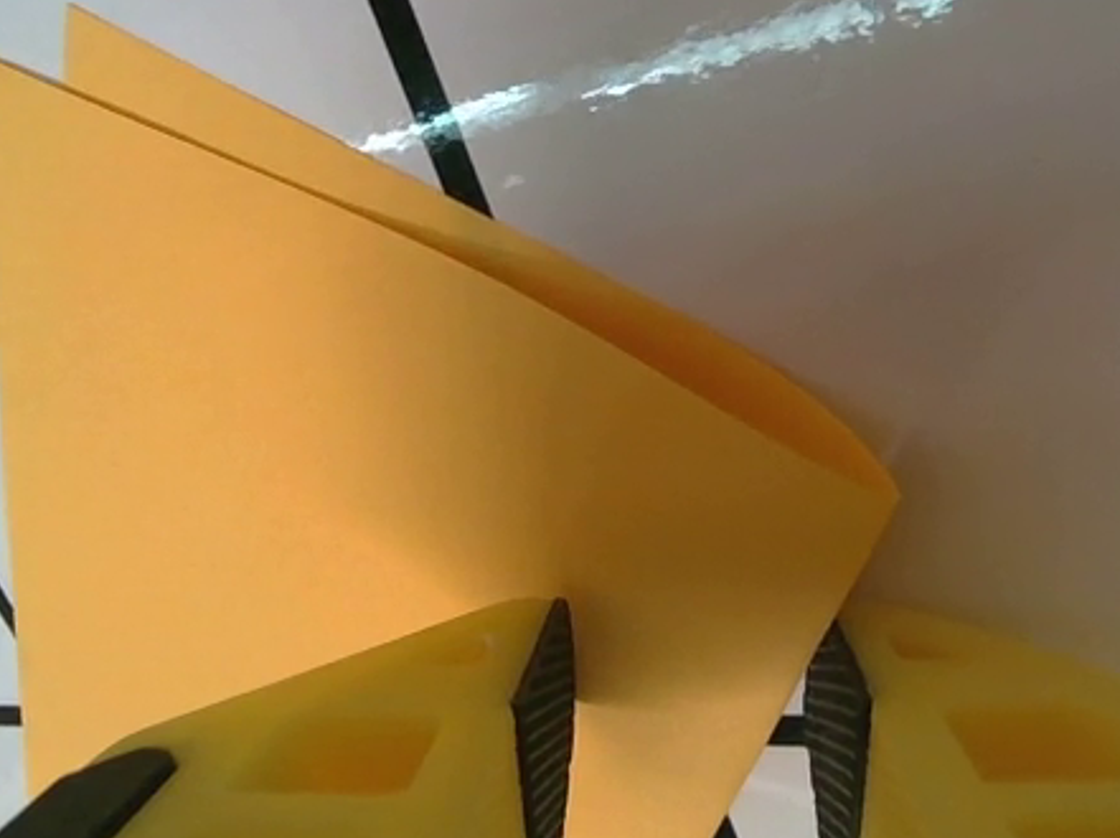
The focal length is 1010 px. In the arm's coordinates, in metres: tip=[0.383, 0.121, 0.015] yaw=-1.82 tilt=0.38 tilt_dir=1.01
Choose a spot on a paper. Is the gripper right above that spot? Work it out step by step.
Paper: at (303, 425)
Spot straight below the gripper: (697, 633)
Error right in the picture ≈ -0.042 m
Error up in the picture ≈ 0.015 m
Picture right, in the arm's axes = (cos(yaw), sin(yaw)) = (cos(-1.82), sin(-1.82)) = (-0.247, -0.969)
Picture up, in the arm's axes = (-sin(yaw), cos(yaw)) = (0.969, -0.247)
Move = error right * picture right + error up * picture up = -0.042 * (-0.247, -0.969) + 0.015 * (0.969, -0.247) = (0.025, 0.037) m
Goal = tip + move = (0.383, 0.121) + (0.025, 0.037) = (0.408, 0.158) m
Distance to move = sqrt(0.025^2 + 0.037^2) = 0.045 m
Lined up (within 0.02 m)? 0.045 >= 0.02, so no
